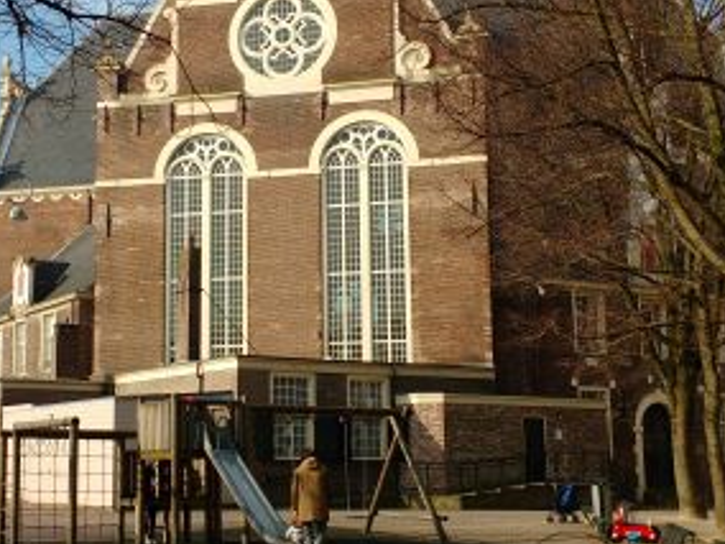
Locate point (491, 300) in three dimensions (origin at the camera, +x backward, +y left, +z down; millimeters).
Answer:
(-41044, -4016, 867)

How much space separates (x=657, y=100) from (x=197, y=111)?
73.8 feet

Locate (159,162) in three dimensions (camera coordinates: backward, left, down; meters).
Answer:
(-42.88, 6.83, -3.70)

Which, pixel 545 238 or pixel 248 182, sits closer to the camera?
pixel 545 238

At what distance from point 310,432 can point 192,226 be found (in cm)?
901

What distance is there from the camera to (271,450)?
36904 millimetres

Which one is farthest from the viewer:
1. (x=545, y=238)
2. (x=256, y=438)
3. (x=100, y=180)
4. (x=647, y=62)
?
(x=100, y=180)

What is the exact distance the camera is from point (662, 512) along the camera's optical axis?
39027 mm

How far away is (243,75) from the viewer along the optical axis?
4268 cm

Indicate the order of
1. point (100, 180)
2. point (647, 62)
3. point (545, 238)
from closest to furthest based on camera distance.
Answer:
1. point (647, 62)
2. point (545, 238)
3. point (100, 180)

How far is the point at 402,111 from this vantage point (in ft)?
136

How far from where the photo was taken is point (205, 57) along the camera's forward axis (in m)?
42.8

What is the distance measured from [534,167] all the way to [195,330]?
8.03 meters

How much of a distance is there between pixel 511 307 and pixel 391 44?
369 inches

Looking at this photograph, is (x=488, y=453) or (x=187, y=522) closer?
(x=187, y=522)

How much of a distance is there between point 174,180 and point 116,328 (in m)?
5.34

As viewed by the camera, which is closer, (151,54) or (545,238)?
(545,238)

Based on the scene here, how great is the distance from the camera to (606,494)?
998 inches

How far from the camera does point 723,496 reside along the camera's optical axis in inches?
924

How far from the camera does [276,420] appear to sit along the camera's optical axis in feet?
122

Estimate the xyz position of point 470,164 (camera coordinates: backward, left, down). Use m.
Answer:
(-40.59, -3.37, -3.36)

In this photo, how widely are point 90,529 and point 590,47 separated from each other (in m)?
13.7

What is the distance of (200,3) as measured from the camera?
141 ft
